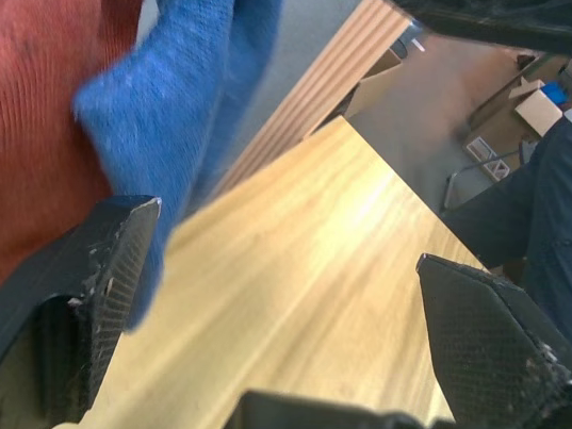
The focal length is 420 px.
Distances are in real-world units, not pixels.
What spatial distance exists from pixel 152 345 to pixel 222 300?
56 mm

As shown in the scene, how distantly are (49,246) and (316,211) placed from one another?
1.052 feet

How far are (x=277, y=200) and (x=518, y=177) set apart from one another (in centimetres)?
64.6

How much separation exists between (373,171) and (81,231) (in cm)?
40.4

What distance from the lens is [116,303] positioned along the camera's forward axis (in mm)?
71

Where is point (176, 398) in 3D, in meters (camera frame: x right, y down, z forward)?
(-0.061, 0.104, 0.231)

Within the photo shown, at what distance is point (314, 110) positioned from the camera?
1.489 feet

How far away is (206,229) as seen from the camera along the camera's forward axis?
318mm

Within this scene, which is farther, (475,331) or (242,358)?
(242,358)

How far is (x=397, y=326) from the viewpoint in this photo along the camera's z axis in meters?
0.331

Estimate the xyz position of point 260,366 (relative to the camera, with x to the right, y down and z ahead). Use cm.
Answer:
(-1.6, 9.7, 26.5)

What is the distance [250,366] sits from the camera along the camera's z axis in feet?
0.862

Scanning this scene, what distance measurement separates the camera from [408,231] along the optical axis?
1.354ft

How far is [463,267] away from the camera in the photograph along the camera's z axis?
0.090m

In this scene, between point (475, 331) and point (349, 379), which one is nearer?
point (475, 331)

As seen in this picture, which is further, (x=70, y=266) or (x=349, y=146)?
(x=349, y=146)

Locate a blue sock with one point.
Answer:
[176, 82]

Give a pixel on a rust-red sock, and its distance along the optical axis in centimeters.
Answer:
[5, 125], 8.0 centimeters

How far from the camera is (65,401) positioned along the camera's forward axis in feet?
0.212
